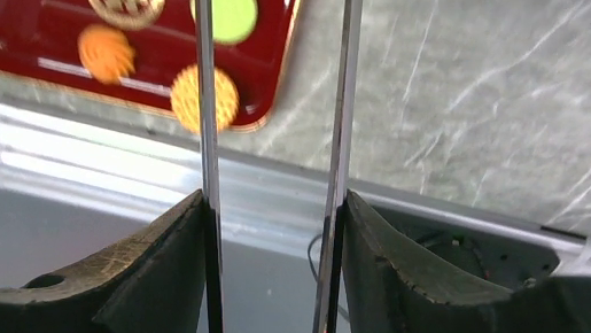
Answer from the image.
**Give the along-axis distance from the fingertip plane to the red tray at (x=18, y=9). Measure in cm. Roughly is fine.**
~20 cm

**How far are the pincers' tips from the orange swirl at (x=105, y=49), in cm? Roughly is fine.**
~23 cm

**To get my fingers lined up with the red tray, which way and how far do I move sideways, in cm? Roughly is fine.**
left: 19 cm

